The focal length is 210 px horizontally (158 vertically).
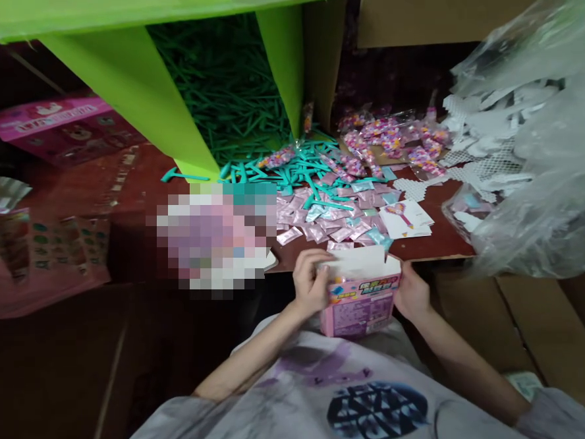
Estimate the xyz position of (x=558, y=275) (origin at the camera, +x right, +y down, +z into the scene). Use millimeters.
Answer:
(492, 137, 340)

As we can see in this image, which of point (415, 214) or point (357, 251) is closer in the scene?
point (357, 251)

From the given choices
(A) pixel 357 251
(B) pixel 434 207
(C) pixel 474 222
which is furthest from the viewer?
(B) pixel 434 207

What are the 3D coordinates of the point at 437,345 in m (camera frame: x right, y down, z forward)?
(0.214, 0.245, 0.295)

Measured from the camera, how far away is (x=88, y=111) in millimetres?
521

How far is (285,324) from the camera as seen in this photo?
1.024 ft

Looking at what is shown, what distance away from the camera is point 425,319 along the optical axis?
30.4 centimetres

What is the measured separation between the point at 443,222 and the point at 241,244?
457 mm

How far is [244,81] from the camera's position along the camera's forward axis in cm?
55.6

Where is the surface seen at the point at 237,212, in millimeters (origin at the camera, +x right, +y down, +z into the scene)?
(-121, -22, 486)

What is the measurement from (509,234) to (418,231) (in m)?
0.148

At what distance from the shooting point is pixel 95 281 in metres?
0.408

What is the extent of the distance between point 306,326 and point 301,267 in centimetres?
24.1

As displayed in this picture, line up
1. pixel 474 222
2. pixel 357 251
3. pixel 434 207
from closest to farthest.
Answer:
pixel 357 251 → pixel 474 222 → pixel 434 207

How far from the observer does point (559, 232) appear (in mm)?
367

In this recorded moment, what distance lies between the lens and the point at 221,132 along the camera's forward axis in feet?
1.959

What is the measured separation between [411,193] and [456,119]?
10.41 inches

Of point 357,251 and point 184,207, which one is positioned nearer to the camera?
point 357,251

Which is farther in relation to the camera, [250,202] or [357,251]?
[250,202]

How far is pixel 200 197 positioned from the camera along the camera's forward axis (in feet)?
1.661

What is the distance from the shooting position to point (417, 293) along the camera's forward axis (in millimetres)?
309

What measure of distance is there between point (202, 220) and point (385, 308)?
0.433m

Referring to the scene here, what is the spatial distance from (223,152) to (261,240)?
330 millimetres
